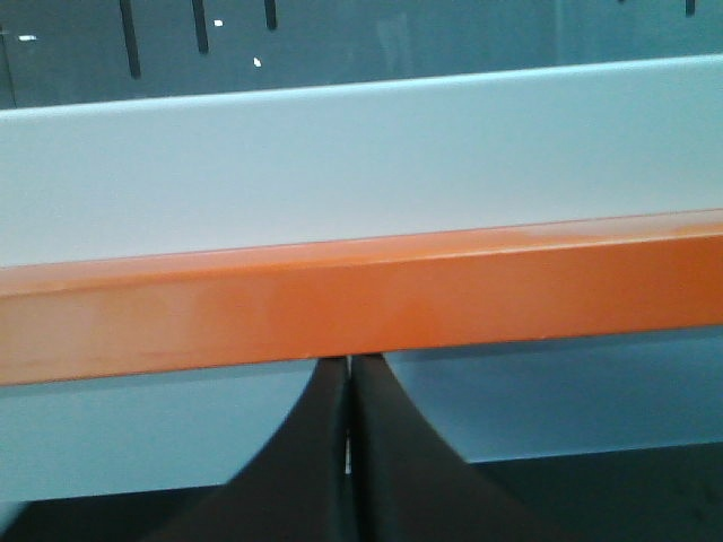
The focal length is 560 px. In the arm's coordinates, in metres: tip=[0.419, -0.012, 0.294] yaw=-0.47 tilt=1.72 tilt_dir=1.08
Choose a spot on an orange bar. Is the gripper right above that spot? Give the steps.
Orange bar: pixel (362, 296)
Where the gripper would land: (349, 385)
Error right in the image ≈ 0.004 m
Error up in the image ≈ -0.012 m, ignoring height (the point only appears above the landing spot because of the viewpoint)
Image right, in the arm's axes = (cos(yaw), sin(yaw)) = (cos(-0.47), sin(-0.47)) = (0.892, -0.453)
Image up, in the arm's axes = (-sin(yaw), cos(yaw)) = (0.453, 0.892)
Move = error right * image right + error up * image up = 0.004 * (0.892, -0.453) + (-0.012) * (0.453, 0.892) = (-0.002, -0.013) m
Goal = tip + move = (0.419, -0.012) + (-0.002, -0.013) = (0.417, -0.025) m
Length of the move = sqrt((-0.002)^2 + (-0.013)^2) = 0.013 m
Lined up (within 0.02 m)? 0.013 < 0.02, so yes
